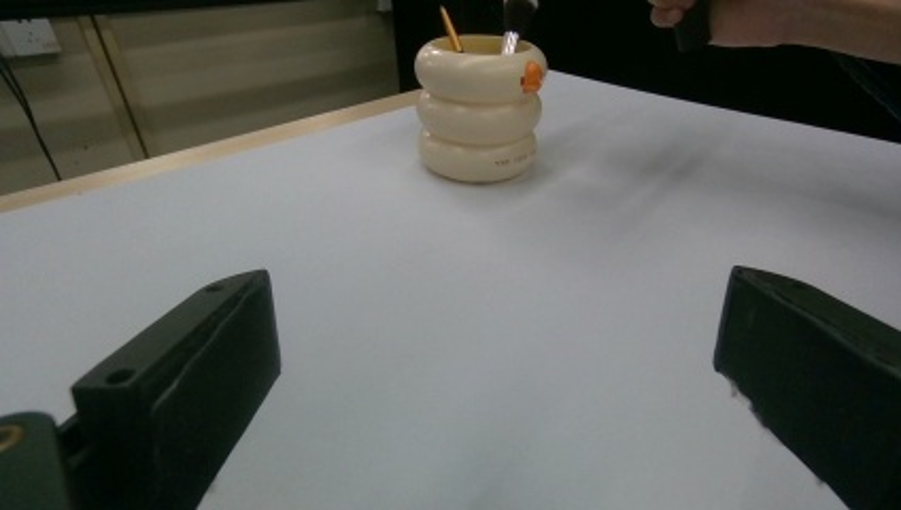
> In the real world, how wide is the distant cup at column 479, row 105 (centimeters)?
About 9.6 cm
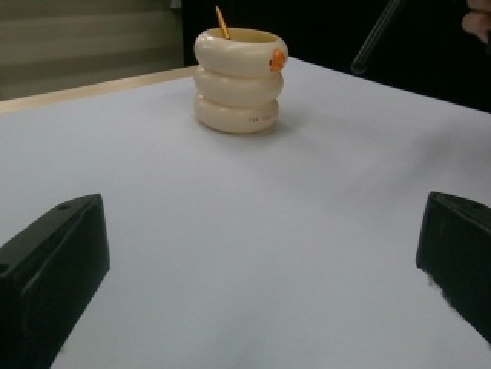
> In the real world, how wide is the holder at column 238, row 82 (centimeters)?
About 9.6 cm
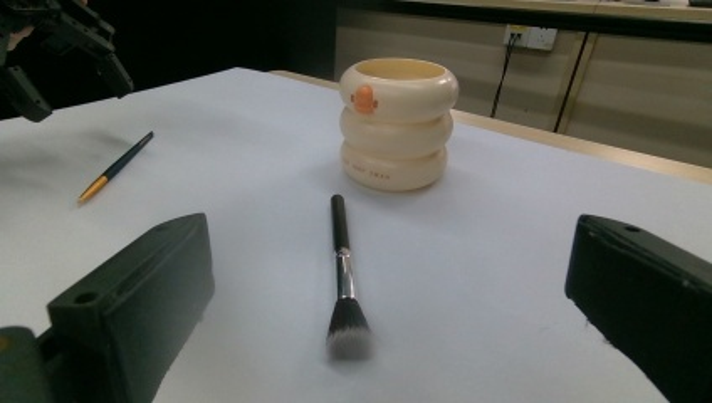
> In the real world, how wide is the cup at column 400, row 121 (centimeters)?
About 9.5 cm
